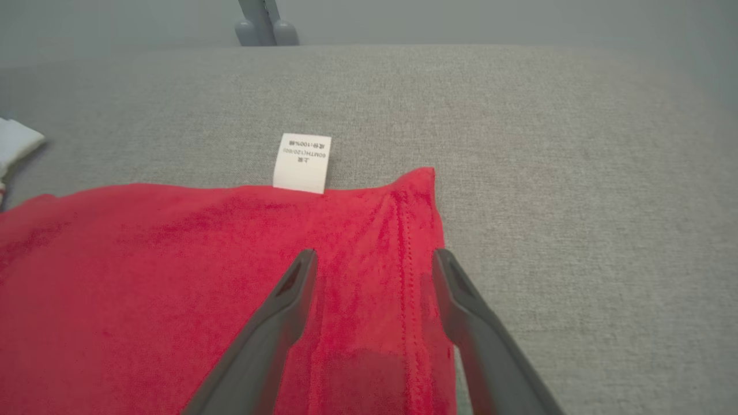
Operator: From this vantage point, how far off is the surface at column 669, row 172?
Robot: That's 159 mm.
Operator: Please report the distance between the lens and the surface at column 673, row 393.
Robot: Close to 107 mm.
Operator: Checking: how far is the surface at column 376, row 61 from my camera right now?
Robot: It's 217 mm away.
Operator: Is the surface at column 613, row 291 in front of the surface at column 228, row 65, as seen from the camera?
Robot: yes
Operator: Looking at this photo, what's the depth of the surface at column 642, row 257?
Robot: About 134 mm from the camera.
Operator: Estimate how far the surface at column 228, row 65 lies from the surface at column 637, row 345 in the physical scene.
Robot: ~305 mm
